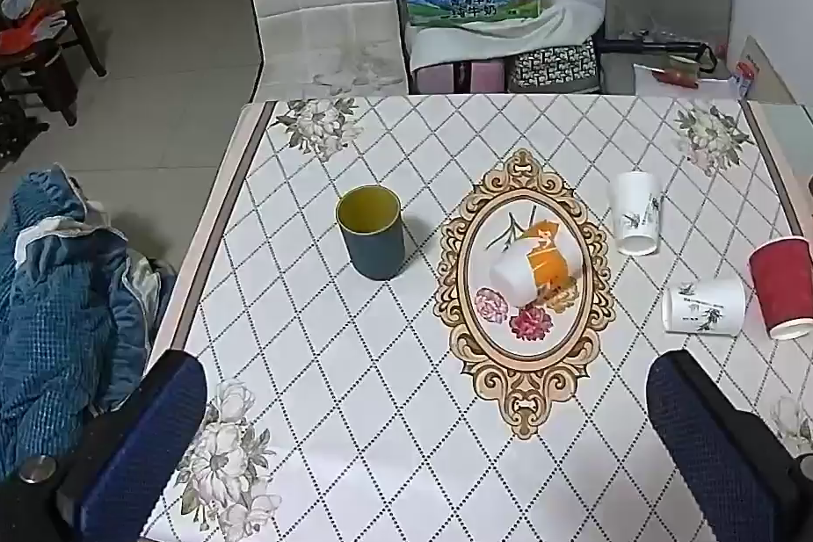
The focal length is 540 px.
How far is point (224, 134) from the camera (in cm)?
193.1
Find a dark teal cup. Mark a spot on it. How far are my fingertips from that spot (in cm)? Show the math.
Where the fingertips would meet: pixel (423, 336), depth ≈ 13.1 cm
Dark teal cup: pixel (368, 212), depth ≈ 61.4 cm
Forward = object depth - fingertip depth = 61.4 - 13.1 = 48.3 cm
Right of the fingertips ≈ -6.4 cm
Down from the fingertips ≈ -1.6 cm
Total distance = sqrt(forward^2 + right^2 + down^2) = sqrt(48.3^2 + (-6.4)^2 + (-1.6)^2) = 48.7 cm
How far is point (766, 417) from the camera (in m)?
0.482
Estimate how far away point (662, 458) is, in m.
0.474
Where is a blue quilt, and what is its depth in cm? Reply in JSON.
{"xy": [47, 343], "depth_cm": 81.5}
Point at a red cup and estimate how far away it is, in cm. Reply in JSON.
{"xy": [783, 275], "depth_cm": 53.1}
